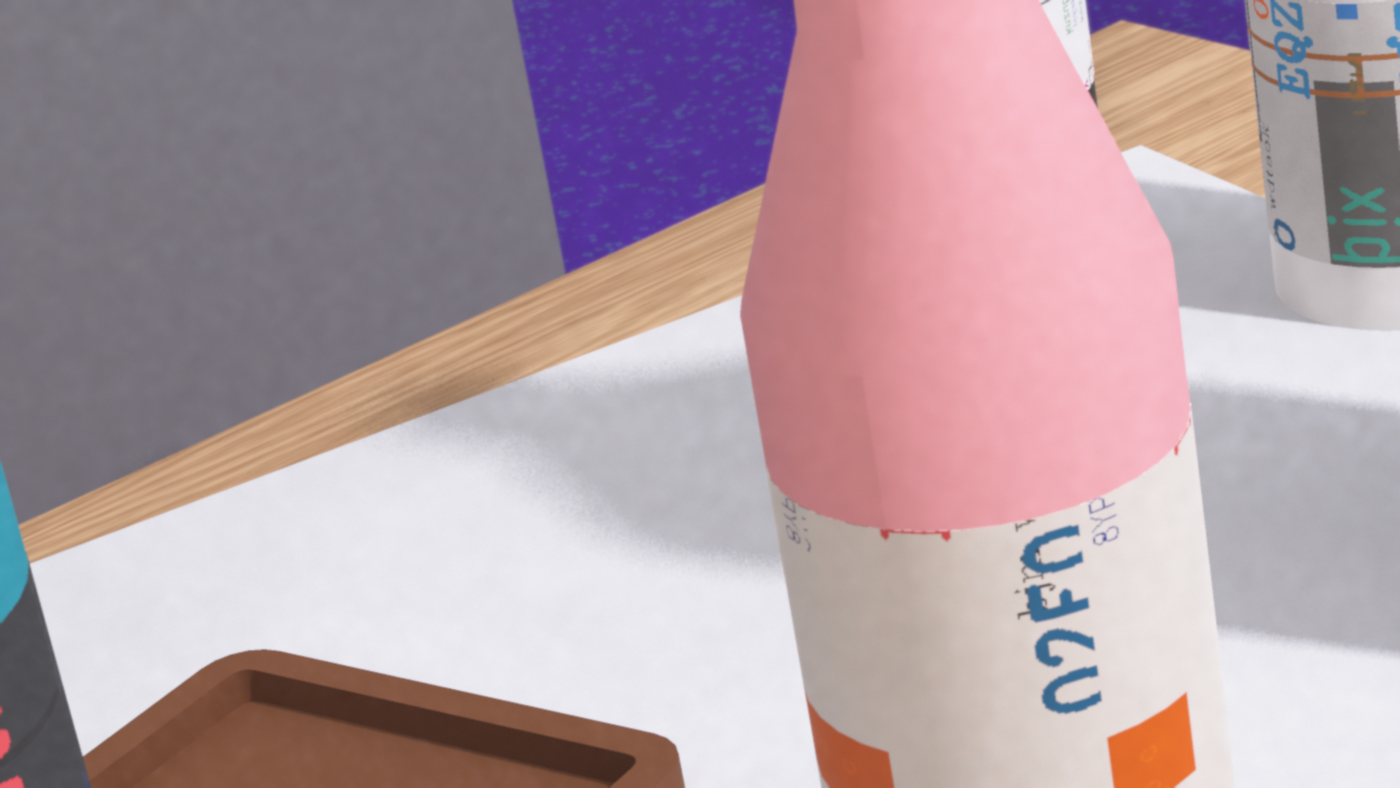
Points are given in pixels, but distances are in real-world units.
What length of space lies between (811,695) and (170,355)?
0.718 metres

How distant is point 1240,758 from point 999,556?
0.546 feet

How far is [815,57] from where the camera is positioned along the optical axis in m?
0.468

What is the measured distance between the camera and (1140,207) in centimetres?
48.0

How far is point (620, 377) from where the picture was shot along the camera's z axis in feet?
2.667

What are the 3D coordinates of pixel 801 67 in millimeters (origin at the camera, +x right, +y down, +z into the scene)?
(13, -43, 471)

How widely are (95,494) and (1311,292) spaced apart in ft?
0.905

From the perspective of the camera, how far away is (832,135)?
1.530ft

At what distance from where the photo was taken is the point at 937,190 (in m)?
0.462

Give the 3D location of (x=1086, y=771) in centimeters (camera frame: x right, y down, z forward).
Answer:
(5.3, 5.2, 49.1)

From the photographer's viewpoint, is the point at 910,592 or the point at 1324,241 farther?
the point at 1324,241

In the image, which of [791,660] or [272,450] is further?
[272,450]

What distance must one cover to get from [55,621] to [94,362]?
17.33 inches

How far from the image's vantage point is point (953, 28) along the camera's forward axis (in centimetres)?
45.9

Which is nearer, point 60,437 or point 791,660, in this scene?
point 791,660

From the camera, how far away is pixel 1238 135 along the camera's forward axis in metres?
0.888

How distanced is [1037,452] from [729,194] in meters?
2.349

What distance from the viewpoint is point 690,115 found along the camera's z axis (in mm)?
2985

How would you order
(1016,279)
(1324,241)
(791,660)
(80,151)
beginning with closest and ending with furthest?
1. (1016,279)
2. (791,660)
3. (1324,241)
4. (80,151)

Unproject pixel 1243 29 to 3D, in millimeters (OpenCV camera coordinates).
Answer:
(451, -302, 2956)

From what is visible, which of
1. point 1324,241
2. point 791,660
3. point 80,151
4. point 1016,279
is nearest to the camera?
point 1016,279

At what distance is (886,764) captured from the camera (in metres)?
0.497

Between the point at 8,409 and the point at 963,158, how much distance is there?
0.751m
